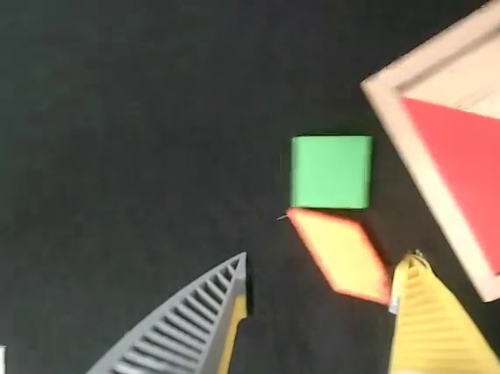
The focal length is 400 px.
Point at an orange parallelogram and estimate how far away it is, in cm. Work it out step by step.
Position in the image: (342, 255)
Endpoints: (318, 212), (375, 302)
Size in pixels = √((375 - 318)² + (302 - 212)²) = 107 px
Actual size ≈ 5.1 cm
Distance from the camera = focal length × actual size / size in pixels = 400 × 5.1 / 107 = 19.1 cm
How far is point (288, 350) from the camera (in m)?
0.21
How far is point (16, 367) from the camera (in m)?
0.26
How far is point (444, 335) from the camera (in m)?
0.09
